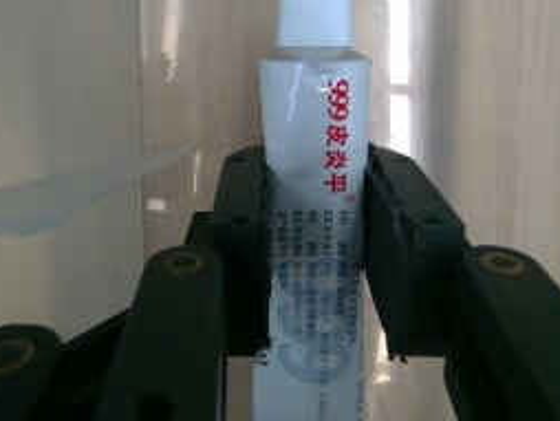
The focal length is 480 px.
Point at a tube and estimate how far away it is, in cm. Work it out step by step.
Position in the image: (311, 73)
Opposite edges: (271, 188), (362, 190)
Size in pixels = √((362 - 271)² + (190 - 188)²) = 91 px
Physical size ≈ 1.8 cm
Distance = focal length · physical size / size in pixels = 480 · 1.8 / 91 = 9.5 cm
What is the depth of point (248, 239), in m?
0.08
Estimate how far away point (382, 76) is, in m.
0.14
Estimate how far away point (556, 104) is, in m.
0.14
